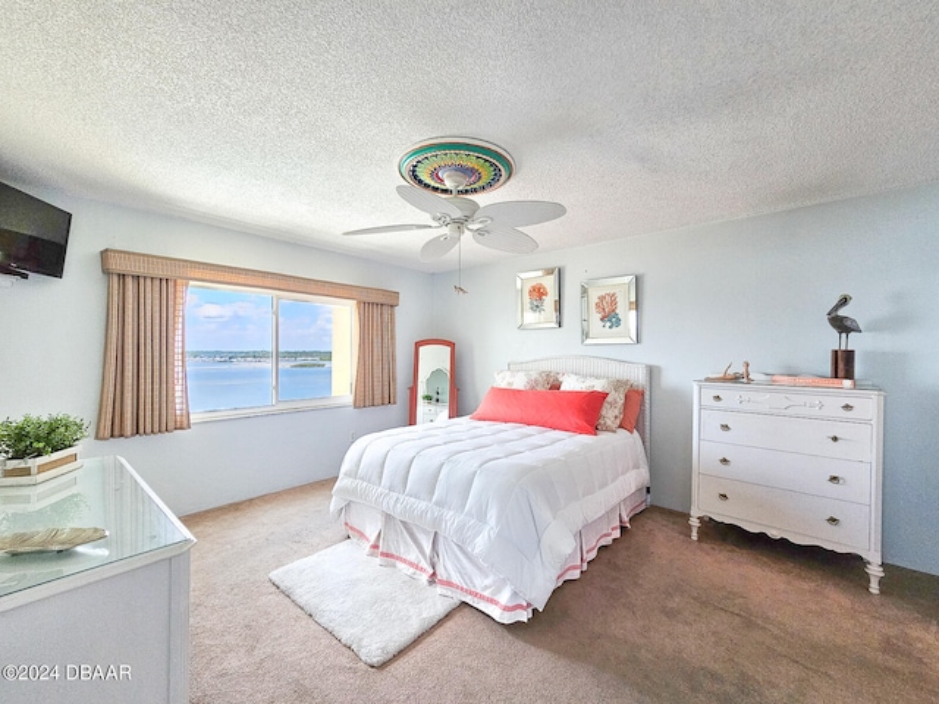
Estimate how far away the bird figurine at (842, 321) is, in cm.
248.2
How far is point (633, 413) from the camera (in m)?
3.35
